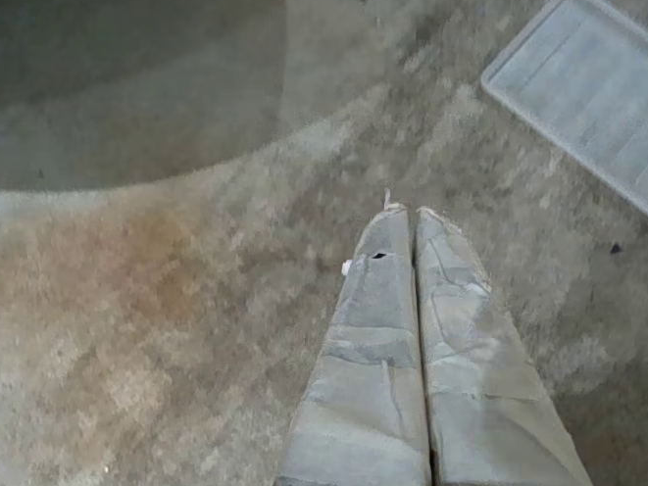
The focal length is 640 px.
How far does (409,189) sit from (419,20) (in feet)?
0.701

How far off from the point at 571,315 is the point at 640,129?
0.231m

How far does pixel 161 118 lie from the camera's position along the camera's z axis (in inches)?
28.71

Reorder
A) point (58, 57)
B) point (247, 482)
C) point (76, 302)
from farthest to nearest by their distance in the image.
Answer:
point (58, 57)
point (76, 302)
point (247, 482)

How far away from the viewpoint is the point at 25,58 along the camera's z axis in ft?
2.493

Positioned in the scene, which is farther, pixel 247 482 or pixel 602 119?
pixel 602 119

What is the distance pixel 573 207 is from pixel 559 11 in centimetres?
24.3

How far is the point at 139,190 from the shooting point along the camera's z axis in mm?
706

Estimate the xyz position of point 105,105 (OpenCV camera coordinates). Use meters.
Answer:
(-0.249, -0.156, 0.738)

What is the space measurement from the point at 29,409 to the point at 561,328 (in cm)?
54.7

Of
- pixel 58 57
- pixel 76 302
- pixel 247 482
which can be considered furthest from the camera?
pixel 58 57

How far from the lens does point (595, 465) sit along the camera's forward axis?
0.602m

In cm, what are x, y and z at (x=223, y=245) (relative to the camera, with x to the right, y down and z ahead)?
(-10.8, 0.4, 68.3)

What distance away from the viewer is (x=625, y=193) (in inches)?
26.64

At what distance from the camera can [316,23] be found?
755 millimetres

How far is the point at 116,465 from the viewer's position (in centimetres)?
62.4

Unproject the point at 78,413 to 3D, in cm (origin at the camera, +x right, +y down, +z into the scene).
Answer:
(-24.6, 17.3, 64.0)

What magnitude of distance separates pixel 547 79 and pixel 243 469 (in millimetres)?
538

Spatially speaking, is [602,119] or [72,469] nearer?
[72,469]

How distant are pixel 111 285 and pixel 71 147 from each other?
0.170 metres

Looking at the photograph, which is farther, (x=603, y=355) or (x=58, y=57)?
(x=58, y=57)

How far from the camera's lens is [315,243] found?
0.679 m

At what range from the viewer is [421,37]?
74.3 centimetres
